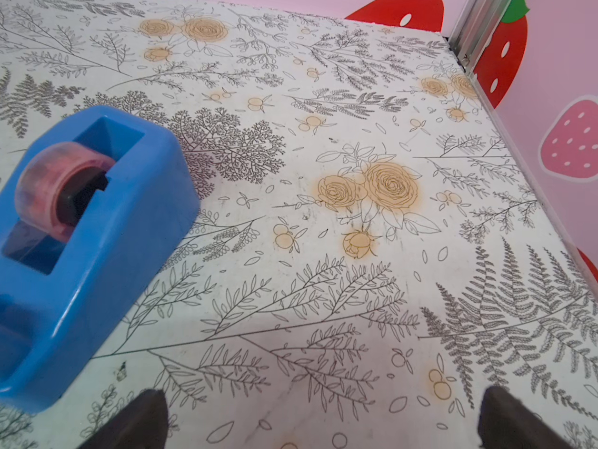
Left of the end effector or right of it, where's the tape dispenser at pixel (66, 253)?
left
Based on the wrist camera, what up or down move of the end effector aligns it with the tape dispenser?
up by 2.4 centimetres
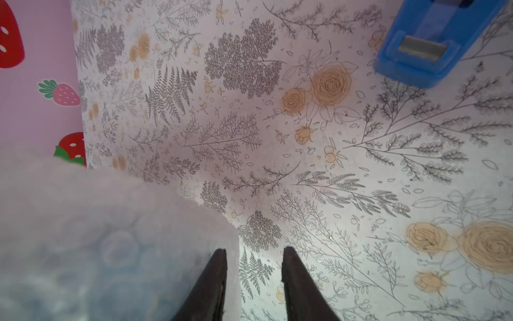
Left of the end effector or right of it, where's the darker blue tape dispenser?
right
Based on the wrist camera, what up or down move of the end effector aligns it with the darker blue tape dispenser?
up by 9.5 centimetres
